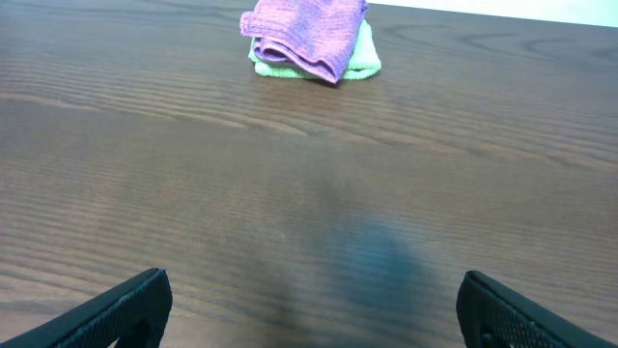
The lateral and vertical move bringing the gripper in line with the purple cloth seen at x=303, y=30 is 9 mm to the left and 63 mm up.
In the pointing direction, the distance still to close between the jaws and the purple cloth is 316 mm.
